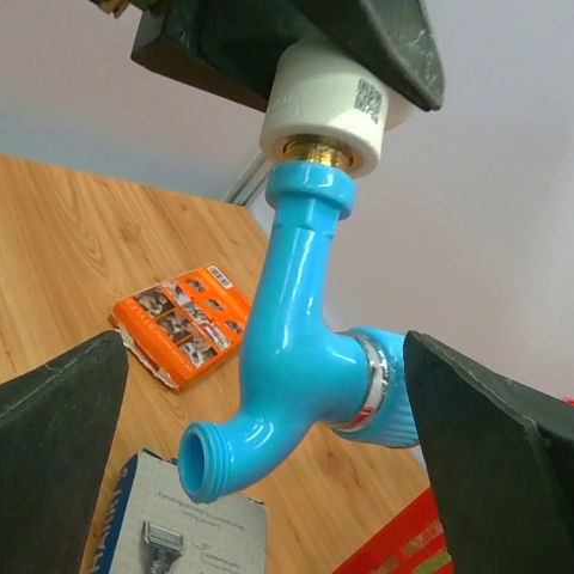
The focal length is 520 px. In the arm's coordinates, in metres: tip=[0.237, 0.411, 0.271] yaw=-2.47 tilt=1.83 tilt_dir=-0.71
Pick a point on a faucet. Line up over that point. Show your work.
Faucet: pixel (293, 370)
Going straight down, the gripper lands at: (249, 346)
Gap right in the picture ≈ 0.006 m
Gap up in the picture ≈ -0.018 m
Picture right, in the arm's axes = (cos(yaw), sin(yaw)) = (cos(-2.47), sin(-2.47)) = (-0.783, -0.622)
Picture up, in the arm's axes = (-sin(yaw), cos(yaw)) = (0.622, -0.783)
Move = gap right × picture right + gap up × picture up = 0.006 × (-0.783, -0.622) + (-0.018) × (0.622, -0.783) = (-0.016, 0.010) m
New position = tip + move = (0.237, 0.411) + (-0.016, 0.010) = (0.221, 0.421) m
Distance to move = √((-0.016)² + 0.010²) = 0.019 m
Lined up before the move (within 0.02 m)? 0.019 < 0.02, so yes
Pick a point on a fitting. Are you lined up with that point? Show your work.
Fitting: pixel (328, 108)
Going straight down, the gripper lands at: (249, 346)
Gap right in the picture ≈ -0.017 m (measured parallel to the ground, though from here the point appears right of the landing spot)
Gap up in the picture ≈ 0.028 m
Picture right, in the arm's axes = (cos(yaw), sin(yaw)) = (cos(-2.47), sin(-2.47)) = (-0.783, -0.622)
Picture up, in the arm's axes = (-sin(yaw), cos(yaw)) = (0.622, -0.783)
Move = gap right × picture right + gap up × picture up = -0.017 × (-0.783, -0.622) + 0.028 × (0.622, -0.783) = (0.031, -0.011) m
New position = tip + move = (0.237, 0.411) + (0.031, -0.011) = (0.268, 0.400) m
Distance to move = √(0.031² + (-0.011)²) = 0.033 m
Lined up (within 0.02 m)? 0.033 ≥ 0.02, so no
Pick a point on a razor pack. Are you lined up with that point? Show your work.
Razor pack: pixel (187, 526)
Going straight down, the gripper lands at: (249, 346)
Gap right in the picture ≈ 0.094 m (measured parallel to the ground, though from here the point appears left of the landing spot)
Gap up in the picture ≈ 0.091 m (measured parallel to the ground, though from here the point appears below the landing spot)
Picture right, in the arm's axes = (cos(yaw), sin(yaw)) = (cos(-2.47), sin(-2.47)) = (-0.783, -0.622)
Picture up, in the arm's axes = (-sin(yaw), cos(yaw)) = (0.622, -0.783)
Move = gap right × picture right + gap up × picture up = 0.094 × (-0.783, -0.622) + 0.091 × (0.622, -0.783) = (-0.017, -0.130) m
New position = tip + move = (0.237, 0.411) + (-0.017, -0.130) = (0.220, 0.281) m
Distance to move = √((-0.017)² + (-0.130)²) = 0.131 m
Lined up (within 0.02 m)? 0.131 ≥ 0.02, so no
